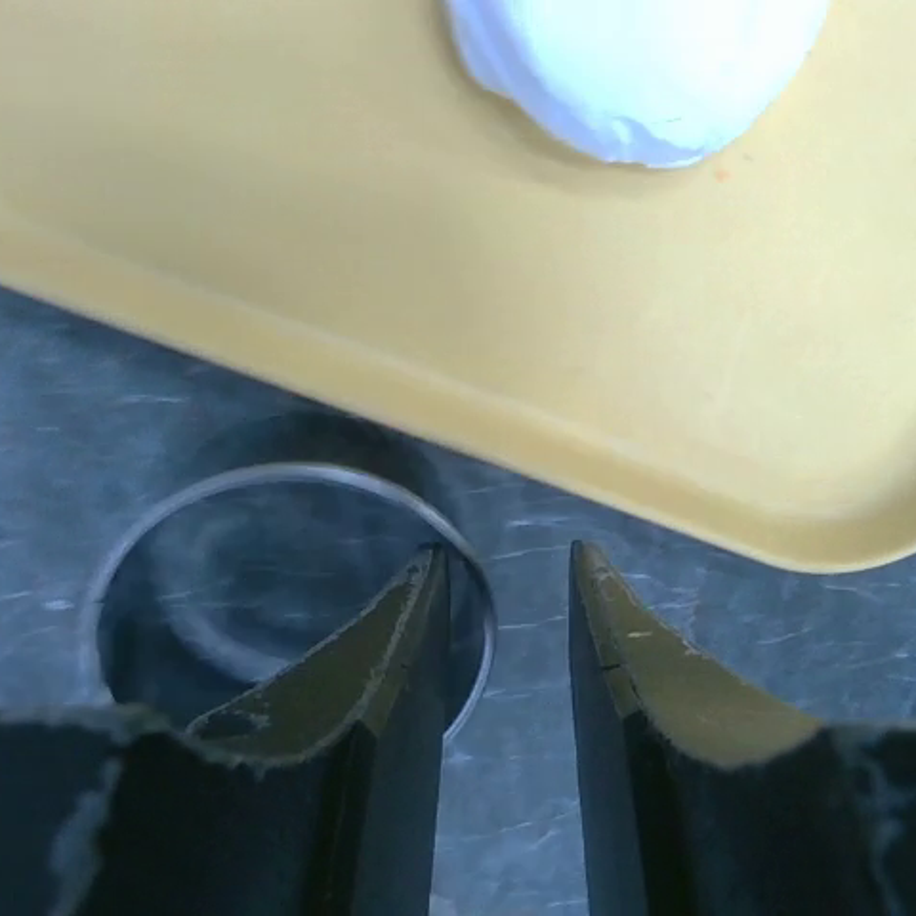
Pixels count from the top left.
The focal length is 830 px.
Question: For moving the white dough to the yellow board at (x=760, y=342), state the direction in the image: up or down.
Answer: down

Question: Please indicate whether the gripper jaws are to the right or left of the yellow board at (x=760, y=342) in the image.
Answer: left

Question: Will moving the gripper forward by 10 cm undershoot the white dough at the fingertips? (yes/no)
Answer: no

